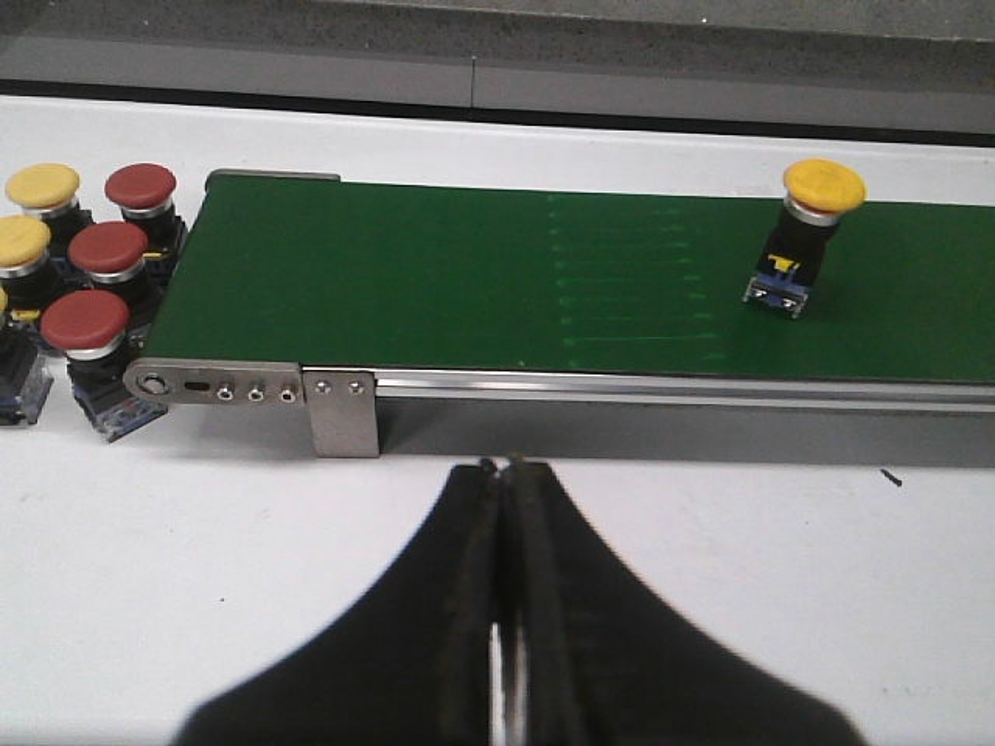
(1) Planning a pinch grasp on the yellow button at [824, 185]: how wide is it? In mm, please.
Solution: Best guess: 36 mm.
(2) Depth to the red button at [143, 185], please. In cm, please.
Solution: Looks like 43.9 cm.
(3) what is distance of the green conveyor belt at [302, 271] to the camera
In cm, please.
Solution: I'd say 40.5 cm.
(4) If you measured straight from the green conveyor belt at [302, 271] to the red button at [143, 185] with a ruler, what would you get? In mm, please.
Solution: 116 mm or so.
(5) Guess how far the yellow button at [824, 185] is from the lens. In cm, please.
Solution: Roughly 36.0 cm.
